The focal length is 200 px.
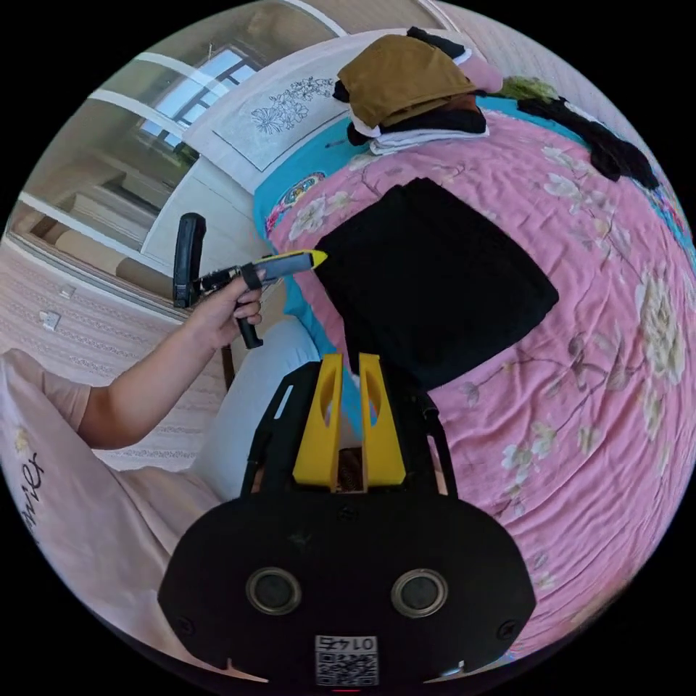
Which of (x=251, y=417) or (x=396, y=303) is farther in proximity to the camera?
(x=251, y=417)

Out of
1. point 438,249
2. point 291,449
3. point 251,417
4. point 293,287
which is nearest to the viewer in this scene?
point 291,449

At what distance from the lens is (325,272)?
0.27 m

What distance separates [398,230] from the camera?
8.93 inches

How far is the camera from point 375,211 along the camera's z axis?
249 mm

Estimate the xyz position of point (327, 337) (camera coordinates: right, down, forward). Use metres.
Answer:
(-0.036, -0.029, 0.311)

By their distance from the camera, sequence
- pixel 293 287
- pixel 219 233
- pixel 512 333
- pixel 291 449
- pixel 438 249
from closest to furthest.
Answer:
pixel 291 449 < pixel 512 333 < pixel 438 249 < pixel 293 287 < pixel 219 233

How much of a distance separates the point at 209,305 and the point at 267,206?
582 mm

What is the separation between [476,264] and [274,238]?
0.46 metres

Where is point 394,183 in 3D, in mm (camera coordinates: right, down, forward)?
(77, -301, 273)

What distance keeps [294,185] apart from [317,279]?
0.47 meters

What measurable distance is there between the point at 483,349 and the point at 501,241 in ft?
0.41

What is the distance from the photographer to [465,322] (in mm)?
178

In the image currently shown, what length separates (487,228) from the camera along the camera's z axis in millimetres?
172

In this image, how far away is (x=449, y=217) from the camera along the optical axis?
19.6 cm

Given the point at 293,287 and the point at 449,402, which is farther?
the point at 293,287

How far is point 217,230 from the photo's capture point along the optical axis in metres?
0.81

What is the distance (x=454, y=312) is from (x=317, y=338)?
22.3 centimetres

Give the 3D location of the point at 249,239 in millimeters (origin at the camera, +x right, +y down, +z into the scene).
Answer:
(-570, -652, 947)

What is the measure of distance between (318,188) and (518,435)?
56.8 cm

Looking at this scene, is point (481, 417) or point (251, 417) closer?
point (481, 417)

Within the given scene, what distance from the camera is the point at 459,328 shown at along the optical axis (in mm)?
181

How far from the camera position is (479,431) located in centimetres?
15.8
